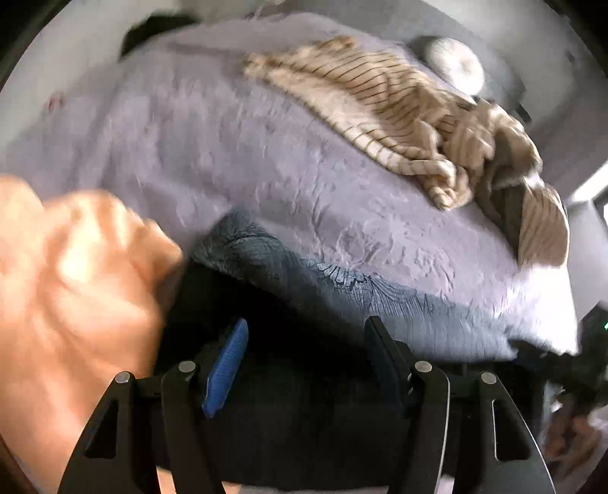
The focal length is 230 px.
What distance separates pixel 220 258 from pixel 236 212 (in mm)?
54

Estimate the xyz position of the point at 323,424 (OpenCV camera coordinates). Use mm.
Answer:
(13, 116, 135)

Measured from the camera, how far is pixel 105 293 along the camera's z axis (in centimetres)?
11.2

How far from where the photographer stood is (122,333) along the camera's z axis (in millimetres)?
109

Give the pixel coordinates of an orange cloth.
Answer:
[76,289]

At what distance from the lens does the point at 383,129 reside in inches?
14.22

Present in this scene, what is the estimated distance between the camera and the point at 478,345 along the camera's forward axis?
0.705 feet

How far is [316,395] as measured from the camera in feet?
0.48

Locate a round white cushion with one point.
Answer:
[454, 63]

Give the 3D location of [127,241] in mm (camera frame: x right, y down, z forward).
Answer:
(-144, -15, 149)

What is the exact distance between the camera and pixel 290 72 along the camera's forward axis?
1.161 feet

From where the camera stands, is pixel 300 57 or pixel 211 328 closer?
pixel 211 328

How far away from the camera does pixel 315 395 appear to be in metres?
0.15

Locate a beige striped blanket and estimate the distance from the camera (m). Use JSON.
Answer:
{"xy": [399, 125], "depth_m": 0.392}

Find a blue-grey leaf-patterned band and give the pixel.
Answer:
(342, 293)

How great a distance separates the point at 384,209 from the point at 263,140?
160 millimetres

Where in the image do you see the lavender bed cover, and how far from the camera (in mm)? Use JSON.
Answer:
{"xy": [266, 171], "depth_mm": 223}

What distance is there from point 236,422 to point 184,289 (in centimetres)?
9.7

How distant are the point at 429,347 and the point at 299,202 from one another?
0.19 metres

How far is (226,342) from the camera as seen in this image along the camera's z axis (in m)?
0.09

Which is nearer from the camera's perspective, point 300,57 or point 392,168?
point 392,168

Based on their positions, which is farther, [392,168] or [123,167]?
[392,168]
